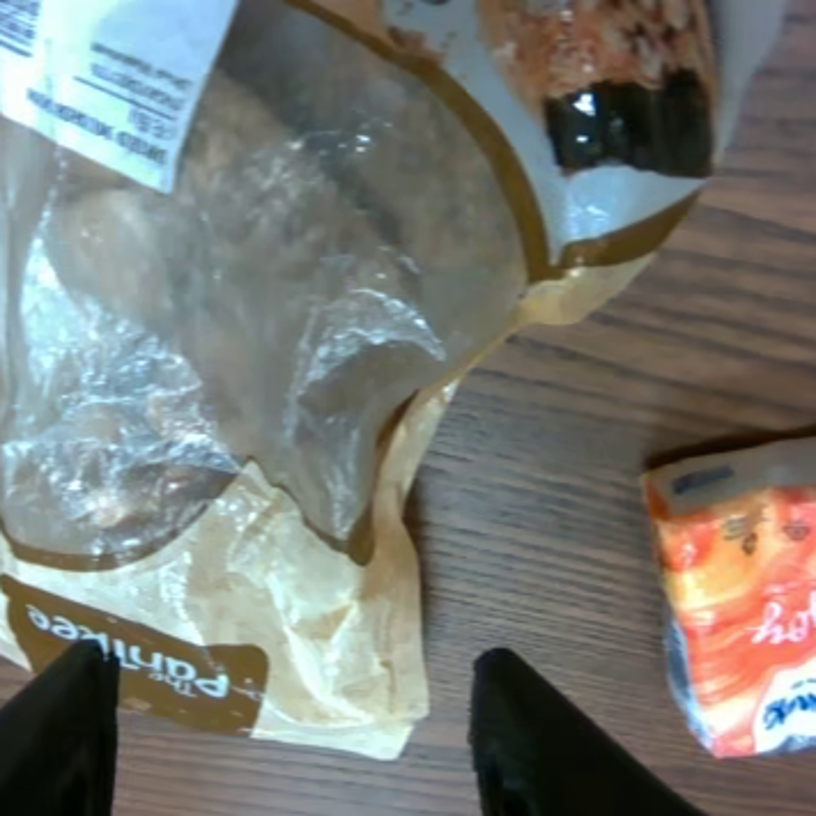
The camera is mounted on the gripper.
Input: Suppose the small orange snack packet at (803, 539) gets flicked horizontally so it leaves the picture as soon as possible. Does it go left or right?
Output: Right
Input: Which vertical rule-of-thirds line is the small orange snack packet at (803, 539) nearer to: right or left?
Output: Right
